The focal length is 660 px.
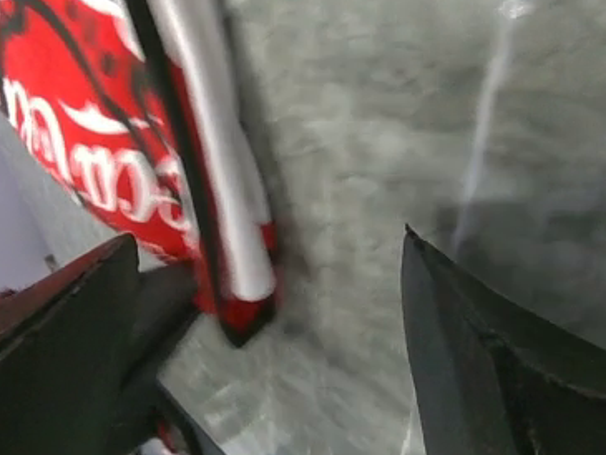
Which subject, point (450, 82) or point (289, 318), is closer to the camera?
point (450, 82)

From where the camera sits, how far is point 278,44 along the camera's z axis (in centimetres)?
16.3

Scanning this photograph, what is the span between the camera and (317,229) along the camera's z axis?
0.197 metres

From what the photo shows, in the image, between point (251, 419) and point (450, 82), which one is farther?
point (251, 419)

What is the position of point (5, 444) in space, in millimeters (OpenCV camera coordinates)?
(-38, 28, 85)

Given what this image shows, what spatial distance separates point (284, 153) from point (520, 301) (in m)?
0.080

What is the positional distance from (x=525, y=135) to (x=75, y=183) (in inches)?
8.93

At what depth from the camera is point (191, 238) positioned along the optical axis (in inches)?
8.39

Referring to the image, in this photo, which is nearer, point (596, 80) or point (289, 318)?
point (596, 80)

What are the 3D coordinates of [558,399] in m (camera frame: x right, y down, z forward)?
(0.025, 0.016, 0.065)

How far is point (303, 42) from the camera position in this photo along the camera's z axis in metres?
0.154

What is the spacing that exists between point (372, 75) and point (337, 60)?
0.011 metres

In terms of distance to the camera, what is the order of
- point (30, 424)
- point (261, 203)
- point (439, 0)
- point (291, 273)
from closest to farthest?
point (30, 424)
point (439, 0)
point (261, 203)
point (291, 273)

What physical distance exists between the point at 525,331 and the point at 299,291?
0.142 metres

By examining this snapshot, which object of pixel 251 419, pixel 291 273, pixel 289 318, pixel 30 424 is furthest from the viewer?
pixel 251 419

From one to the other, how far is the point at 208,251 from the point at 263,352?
0.103 meters

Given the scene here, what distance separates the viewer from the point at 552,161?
0.371 ft

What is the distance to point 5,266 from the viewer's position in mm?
811

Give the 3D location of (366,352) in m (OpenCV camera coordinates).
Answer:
(0.020, 0.039, 0.212)

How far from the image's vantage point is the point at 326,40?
14.6 centimetres

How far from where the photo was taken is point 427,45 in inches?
4.82

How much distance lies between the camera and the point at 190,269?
23.8 centimetres

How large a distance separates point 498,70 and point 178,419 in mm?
510
